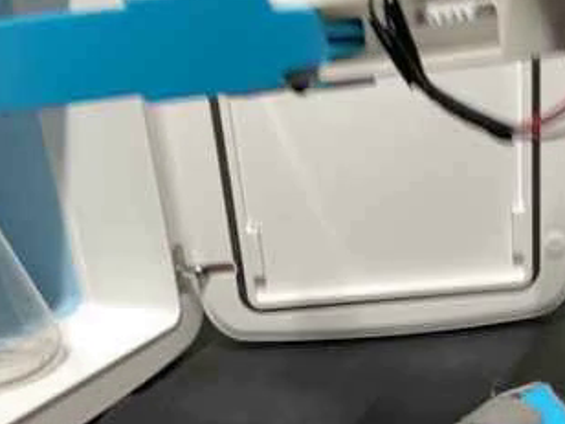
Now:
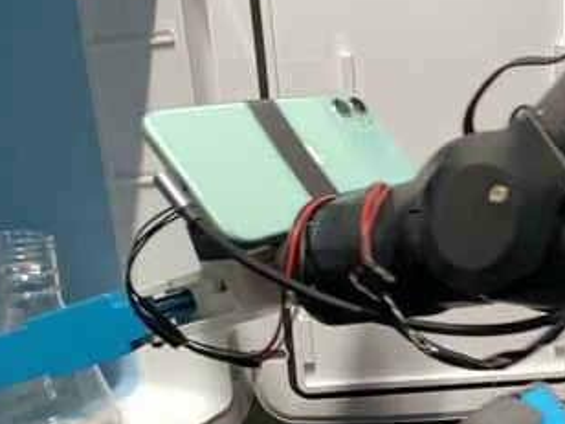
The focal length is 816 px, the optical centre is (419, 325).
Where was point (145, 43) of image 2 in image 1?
out of view
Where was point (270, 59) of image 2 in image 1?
out of view
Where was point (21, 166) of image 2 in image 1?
out of view
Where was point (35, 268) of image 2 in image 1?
out of view
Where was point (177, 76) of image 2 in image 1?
out of view
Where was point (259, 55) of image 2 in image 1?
out of view
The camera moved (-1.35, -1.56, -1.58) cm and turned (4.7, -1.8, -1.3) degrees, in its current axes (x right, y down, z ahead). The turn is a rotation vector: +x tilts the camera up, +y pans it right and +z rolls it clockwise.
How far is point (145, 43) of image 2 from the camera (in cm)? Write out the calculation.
Match in image 1: out of view, so can't triangulate
Estimated depth ≈ 52.1 cm
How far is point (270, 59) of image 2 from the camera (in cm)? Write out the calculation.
Match in image 1: out of view, so can't triangulate
Estimated depth ≈ 52.7 cm
